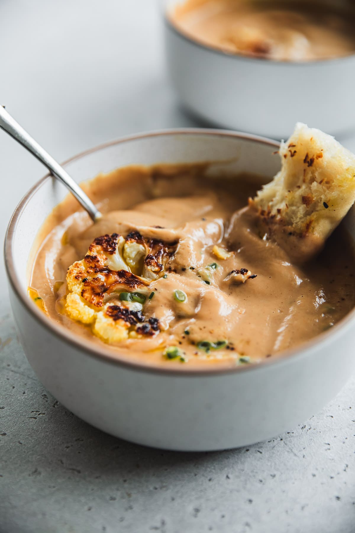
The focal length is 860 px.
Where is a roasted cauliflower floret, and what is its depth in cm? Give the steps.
Pixel: (111, 287)
Edges: (107, 341), (117, 234)
Apparent size = sqrt((117 - 107)^2 + (341 - 234)^2) = 107 px
Physical size: about 3.8 cm
Distance from the camera = focal length * physical size / apparent size = 860 * 3.8 / 107 = 30.5 cm
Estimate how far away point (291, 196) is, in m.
0.32
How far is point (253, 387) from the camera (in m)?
0.25
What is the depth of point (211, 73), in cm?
40.4
